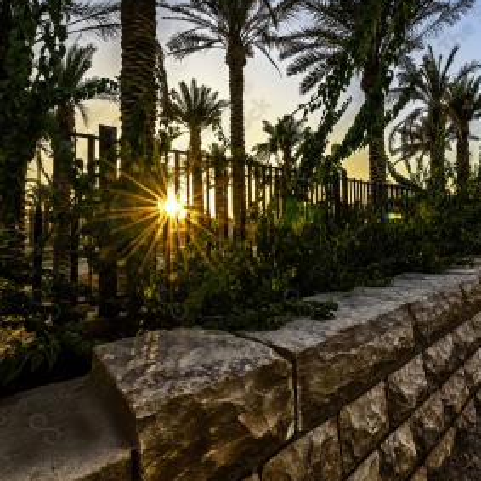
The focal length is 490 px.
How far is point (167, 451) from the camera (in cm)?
96.0
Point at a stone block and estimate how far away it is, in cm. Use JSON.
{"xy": [198, 410], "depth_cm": 101.3}
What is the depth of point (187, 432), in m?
0.994
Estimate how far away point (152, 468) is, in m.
0.936
